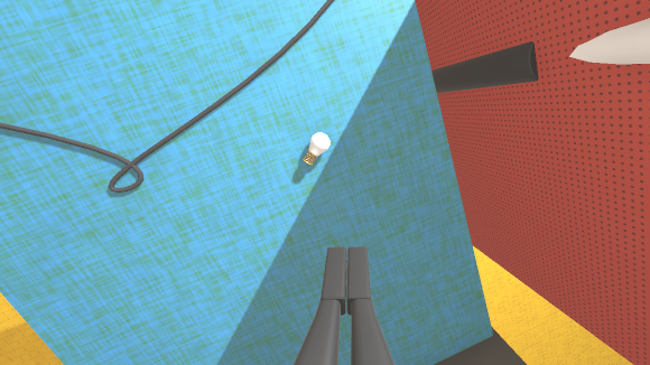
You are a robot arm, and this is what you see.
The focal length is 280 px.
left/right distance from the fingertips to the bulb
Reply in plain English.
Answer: 50 mm left.
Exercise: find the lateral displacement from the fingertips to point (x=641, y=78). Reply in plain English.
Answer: About 347 mm right, I think.
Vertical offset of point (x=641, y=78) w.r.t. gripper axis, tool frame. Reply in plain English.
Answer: Offset is 55 mm up.
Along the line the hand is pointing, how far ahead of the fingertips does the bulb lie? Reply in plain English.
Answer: About 281 mm along the axis.
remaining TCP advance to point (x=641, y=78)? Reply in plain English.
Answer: 250 mm more.
